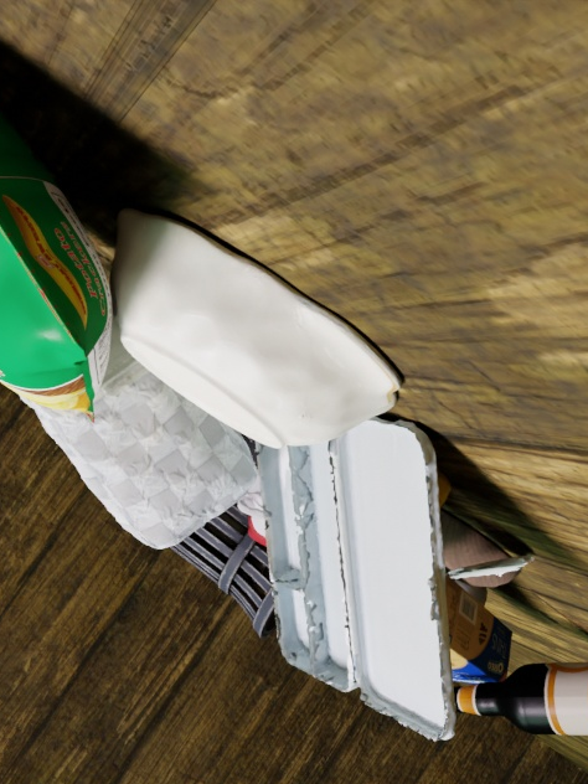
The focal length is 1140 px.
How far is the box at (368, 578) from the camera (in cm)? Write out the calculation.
Opposite edges: (378, 419), (403, 725)
True size ≈ 20.2 cm
Size in the image = √((403 − 378)² + (725 − 419)²) = 307 px
Distance = focal length × true size / size in the image = 1140 × 20.2 / 307 = 75.0 cm
